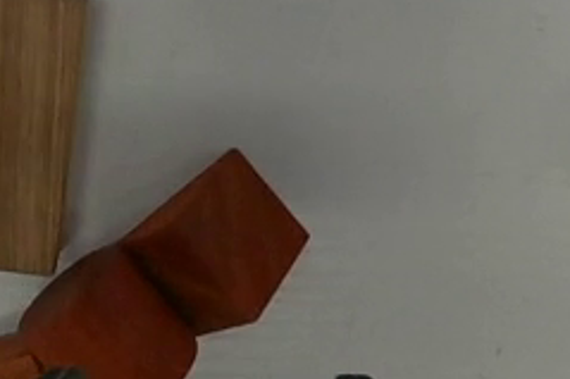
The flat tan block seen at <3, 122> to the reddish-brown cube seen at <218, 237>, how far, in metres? about 0.05 m
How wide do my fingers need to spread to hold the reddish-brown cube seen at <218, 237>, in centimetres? about 4 cm
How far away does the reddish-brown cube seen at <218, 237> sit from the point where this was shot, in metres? about 0.20 m
